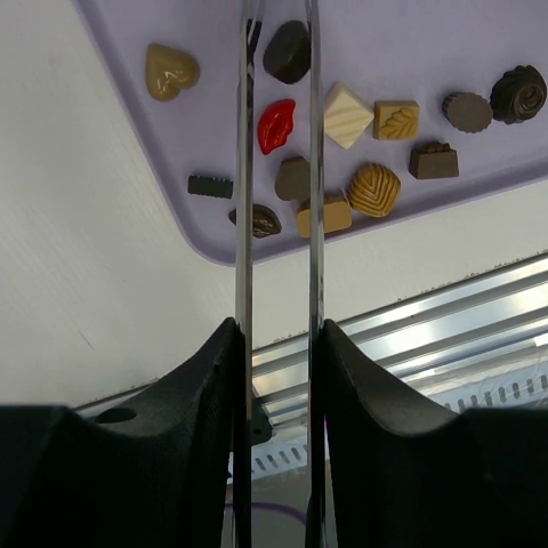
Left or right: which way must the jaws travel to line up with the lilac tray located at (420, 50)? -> right
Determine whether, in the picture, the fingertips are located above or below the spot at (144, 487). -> above
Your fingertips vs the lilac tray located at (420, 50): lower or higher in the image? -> lower
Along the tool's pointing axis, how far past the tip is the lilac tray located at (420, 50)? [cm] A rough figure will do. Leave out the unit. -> 16
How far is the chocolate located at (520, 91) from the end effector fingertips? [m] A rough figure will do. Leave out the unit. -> 0.19
